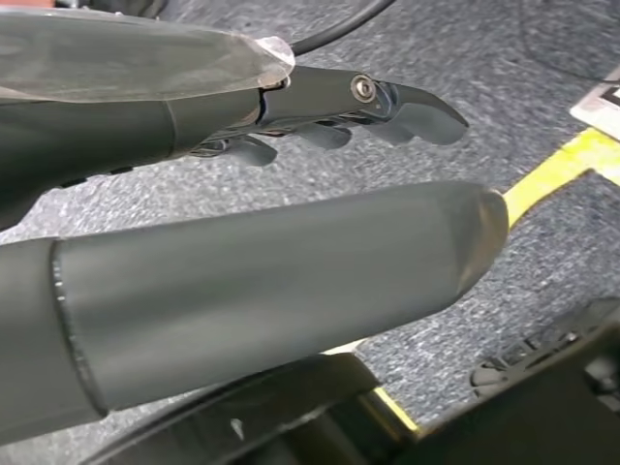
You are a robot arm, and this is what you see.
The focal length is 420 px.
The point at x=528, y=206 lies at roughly 55.1 cm from the camera.
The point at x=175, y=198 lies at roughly 85.5 cm from the camera.
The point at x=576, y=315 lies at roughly 58.6 cm from the camera.
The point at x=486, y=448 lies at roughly 14.3 cm from the camera.
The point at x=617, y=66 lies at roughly 45.3 cm from the camera.
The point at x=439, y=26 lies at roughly 52.4 cm from the camera.
